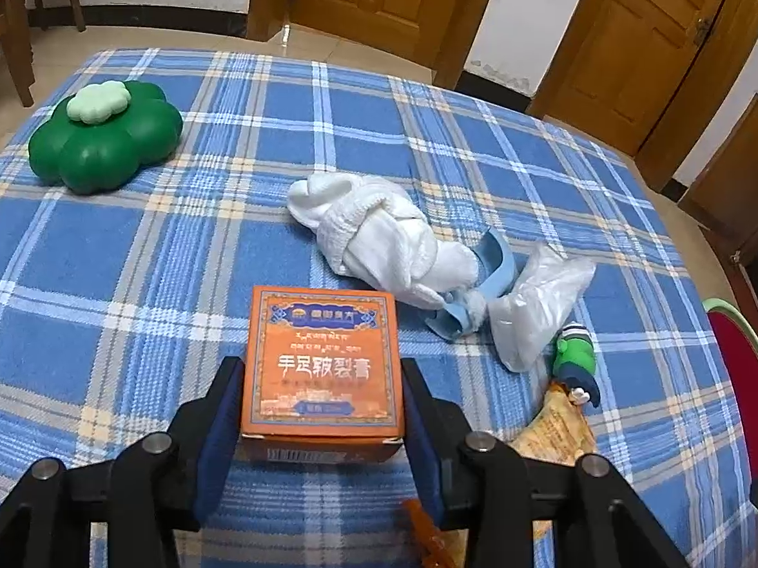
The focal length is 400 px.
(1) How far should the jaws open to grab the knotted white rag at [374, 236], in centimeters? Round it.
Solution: 4 centimeters
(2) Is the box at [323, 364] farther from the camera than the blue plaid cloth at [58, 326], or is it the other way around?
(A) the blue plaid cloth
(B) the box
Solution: (A) the blue plaid cloth
